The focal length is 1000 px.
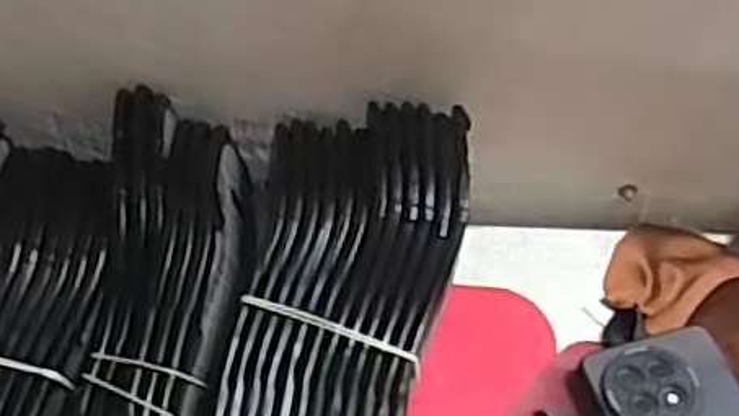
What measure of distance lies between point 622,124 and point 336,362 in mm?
249

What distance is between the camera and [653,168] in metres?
0.647

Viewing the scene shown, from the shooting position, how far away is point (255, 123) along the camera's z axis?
615 mm

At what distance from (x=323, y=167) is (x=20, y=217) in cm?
16.0

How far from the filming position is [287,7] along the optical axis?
561 mm

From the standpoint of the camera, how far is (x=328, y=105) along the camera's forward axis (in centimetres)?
60.2

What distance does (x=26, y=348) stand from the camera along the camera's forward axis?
1.591ft

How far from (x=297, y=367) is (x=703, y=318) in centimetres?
26.3

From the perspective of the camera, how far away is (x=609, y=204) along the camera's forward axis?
659mm

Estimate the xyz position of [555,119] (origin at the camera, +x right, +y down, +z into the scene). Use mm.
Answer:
(114, -53, 619)

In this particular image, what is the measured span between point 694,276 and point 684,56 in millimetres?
130

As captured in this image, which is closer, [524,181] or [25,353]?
[25,353]

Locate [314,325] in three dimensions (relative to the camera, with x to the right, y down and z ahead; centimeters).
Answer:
(-2.8, 6.0, 50.3)

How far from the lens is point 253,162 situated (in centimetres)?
62.7

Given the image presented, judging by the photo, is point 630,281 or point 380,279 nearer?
point 380,279

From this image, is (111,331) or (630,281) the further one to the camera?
(630,281)

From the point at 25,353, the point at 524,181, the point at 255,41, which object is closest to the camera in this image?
the point at 25,353

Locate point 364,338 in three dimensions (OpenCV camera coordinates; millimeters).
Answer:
(-2, 67, 507)

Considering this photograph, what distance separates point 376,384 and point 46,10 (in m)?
0.283

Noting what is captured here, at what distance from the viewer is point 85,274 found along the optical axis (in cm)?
50.1

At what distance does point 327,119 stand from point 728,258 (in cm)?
26.1

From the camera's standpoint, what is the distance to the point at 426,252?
0.521 m

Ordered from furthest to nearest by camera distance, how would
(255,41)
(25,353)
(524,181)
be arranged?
(524,181)
(255,41)
(25,353)
